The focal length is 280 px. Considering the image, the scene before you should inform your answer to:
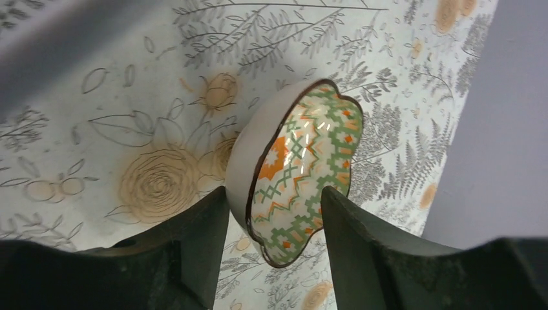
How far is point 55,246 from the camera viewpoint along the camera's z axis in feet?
0.40

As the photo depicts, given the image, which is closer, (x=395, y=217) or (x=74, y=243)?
(x=74, y=243)

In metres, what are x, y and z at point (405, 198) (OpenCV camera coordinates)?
(0.158, 0.049, 0.340)

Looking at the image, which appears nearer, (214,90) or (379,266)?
(379,266)

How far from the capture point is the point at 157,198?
144 millimetres

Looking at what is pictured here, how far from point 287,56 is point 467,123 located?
34.9cm

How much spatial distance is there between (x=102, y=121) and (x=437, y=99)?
1.022 feet

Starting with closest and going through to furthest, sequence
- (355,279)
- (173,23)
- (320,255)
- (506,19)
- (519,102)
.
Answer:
(355,279), (173,23), (320,255), (506,19), (519,102)

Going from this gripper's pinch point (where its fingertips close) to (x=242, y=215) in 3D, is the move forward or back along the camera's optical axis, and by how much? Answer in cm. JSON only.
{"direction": "back", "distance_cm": 2.2}

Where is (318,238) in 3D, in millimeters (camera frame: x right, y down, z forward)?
(38, 73, 253)

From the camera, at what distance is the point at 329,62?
18.4cm

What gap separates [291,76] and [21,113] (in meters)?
0.13

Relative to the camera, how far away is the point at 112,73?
113mm

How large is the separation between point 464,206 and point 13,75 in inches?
20.82

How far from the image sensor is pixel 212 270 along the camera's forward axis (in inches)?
4.42

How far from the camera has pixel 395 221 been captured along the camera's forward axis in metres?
0.35

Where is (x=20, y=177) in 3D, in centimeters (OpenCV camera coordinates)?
(-9.9, 0.7, 10.6)

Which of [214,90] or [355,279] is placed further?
[214,90]

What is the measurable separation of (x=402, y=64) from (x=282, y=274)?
206 millimetres

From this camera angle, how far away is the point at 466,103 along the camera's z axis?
37.8cm

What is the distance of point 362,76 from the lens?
0.688 ft

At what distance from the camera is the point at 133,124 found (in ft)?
0.41

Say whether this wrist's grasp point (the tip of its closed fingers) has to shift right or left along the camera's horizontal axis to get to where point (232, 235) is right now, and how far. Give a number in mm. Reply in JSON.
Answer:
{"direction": "left", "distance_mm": 29}

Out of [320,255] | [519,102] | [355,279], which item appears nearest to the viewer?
[355,279]

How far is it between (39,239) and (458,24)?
35.9cm

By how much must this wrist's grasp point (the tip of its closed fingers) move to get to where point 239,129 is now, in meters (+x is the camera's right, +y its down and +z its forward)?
(-0.020, -0.035, 0.011)

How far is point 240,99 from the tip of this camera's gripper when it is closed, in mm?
54
